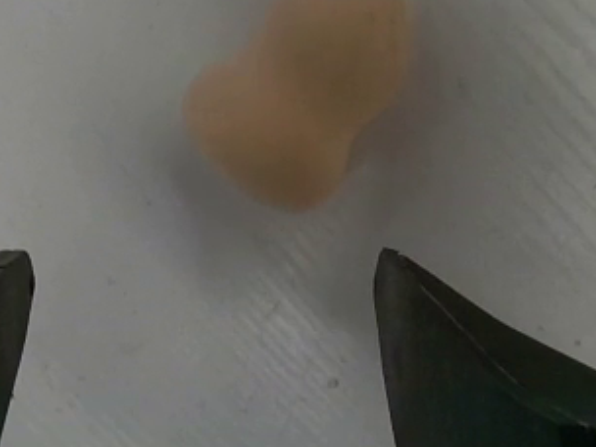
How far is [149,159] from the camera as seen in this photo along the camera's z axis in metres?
0.196

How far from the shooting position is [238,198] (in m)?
0.194

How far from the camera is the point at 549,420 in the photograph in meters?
0.076

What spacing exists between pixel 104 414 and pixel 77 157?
73 millimetres

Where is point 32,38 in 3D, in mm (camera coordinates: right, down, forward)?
(-70, -49, 195)

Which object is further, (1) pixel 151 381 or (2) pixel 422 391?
(1) pixel 151 381

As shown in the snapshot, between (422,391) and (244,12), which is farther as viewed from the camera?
(244,12)

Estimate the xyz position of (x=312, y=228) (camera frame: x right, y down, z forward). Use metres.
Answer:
(0.003, 0.001, 0.191)

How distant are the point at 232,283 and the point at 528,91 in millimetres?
85

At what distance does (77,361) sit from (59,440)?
0.085 feet

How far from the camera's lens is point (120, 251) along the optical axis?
20.3 centimetres

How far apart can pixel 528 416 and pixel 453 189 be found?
109mm

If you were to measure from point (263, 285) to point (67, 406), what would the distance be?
0.070 m

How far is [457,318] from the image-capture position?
0.362 feet

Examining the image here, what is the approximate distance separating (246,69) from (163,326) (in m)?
0.081

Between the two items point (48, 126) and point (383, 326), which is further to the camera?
point (48, 126)

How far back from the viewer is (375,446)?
0.657 ft

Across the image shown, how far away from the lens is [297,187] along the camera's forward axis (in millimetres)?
158

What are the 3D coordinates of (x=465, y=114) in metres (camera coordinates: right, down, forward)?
(0.038, -0.025, 0.178)

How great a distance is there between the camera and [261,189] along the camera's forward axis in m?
0.157

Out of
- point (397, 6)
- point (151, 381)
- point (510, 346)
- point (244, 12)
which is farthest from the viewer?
point (151, 381)

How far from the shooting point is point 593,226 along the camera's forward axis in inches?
7.01

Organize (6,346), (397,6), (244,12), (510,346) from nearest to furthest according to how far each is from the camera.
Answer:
(510,346) < (6,346) < (397,6) < (244,12)
